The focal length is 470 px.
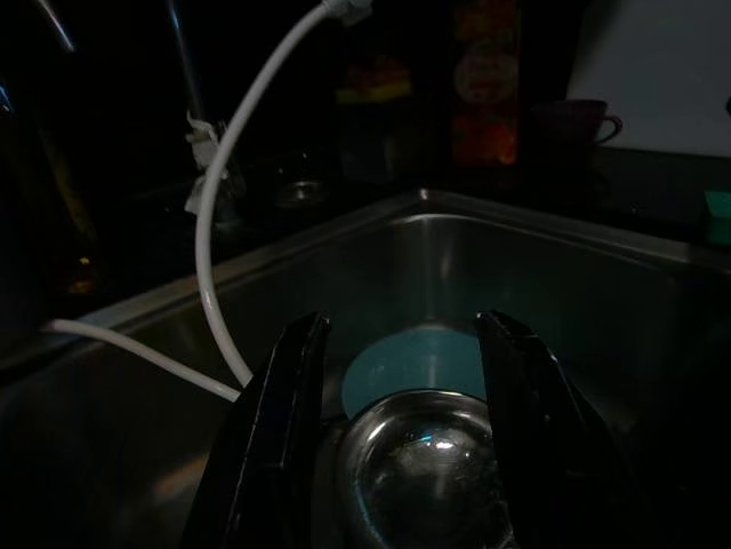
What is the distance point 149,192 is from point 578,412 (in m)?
0.515

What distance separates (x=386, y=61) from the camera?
1.906ft

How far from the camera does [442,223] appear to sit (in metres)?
0.568

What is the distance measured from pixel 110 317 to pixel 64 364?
5.3 centimetres

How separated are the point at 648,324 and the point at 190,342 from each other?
43.3 centimetres

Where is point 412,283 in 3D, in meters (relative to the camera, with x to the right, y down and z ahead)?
(0.055, 0.014, 0.586)

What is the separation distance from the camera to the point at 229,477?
0.064 meters

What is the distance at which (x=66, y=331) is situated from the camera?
37.7 centimetres

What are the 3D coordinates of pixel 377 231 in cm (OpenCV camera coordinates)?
(1.0, -4.9, 55.9)

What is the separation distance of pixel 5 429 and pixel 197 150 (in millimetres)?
281

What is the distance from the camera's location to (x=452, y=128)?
602mm

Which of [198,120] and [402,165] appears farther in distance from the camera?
[402,165]

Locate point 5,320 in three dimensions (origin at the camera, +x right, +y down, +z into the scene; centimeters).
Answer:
(-26.6, 3.6, 33.6)

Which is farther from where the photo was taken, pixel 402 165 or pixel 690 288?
pixel 402 165

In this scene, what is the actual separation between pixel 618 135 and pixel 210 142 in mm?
536

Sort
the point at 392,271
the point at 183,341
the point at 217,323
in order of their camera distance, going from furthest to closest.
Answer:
the point at 392,271 → the point at 183,341 → the point at 217,323

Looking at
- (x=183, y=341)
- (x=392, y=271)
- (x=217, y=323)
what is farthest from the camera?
(x=392, y=271)

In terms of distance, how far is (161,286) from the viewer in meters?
0.435

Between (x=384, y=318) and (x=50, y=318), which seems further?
(x=384, y=318)

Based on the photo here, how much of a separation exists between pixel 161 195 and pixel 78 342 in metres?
0.186

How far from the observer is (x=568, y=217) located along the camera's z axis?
0.487 meters

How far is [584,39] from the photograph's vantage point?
647 mm

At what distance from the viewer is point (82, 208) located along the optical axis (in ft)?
1.325
